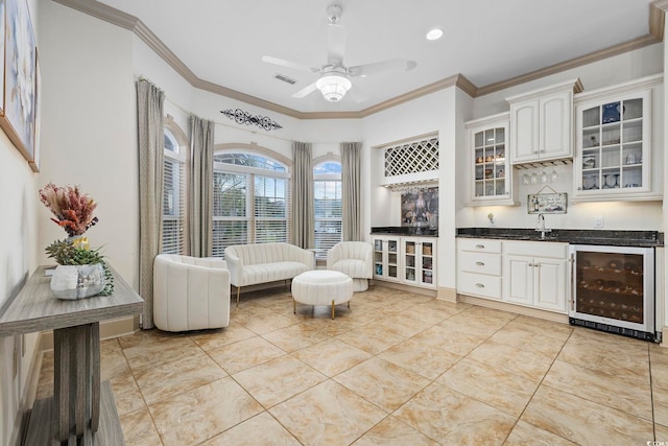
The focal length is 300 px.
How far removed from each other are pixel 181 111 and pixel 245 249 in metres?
2.18

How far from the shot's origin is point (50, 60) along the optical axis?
2760 mm

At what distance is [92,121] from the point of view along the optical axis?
116 inches

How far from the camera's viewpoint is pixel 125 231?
3.11 m

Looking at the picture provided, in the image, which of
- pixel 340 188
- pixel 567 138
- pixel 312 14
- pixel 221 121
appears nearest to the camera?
pixel 312 14

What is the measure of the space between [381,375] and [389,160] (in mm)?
4054

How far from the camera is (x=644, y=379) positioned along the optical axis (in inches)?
89.7

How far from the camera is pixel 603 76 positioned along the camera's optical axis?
12.2ft

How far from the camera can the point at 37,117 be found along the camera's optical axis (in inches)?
90.3

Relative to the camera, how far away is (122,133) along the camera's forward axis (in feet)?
10.2

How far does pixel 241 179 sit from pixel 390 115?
9.19 ft

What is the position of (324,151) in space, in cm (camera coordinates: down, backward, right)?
(-137, -585, -19)

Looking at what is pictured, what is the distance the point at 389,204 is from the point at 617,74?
355cm

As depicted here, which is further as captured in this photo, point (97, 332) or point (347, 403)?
point (347, 403)

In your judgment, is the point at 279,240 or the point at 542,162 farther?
the point at 279,240

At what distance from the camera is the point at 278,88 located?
4746mm

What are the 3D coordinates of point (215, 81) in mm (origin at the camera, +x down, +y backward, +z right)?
(-2121, -4578, -1783)

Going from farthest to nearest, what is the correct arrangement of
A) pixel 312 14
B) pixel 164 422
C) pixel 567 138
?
pixel 567 138 > pixel 312 14 > pixel 164 422

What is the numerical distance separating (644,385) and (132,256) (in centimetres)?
452

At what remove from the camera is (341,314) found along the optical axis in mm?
3844

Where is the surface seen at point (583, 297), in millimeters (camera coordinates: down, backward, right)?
(820, -3365, 2766)

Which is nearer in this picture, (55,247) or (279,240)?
(55,247)

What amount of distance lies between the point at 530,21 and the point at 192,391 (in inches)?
180
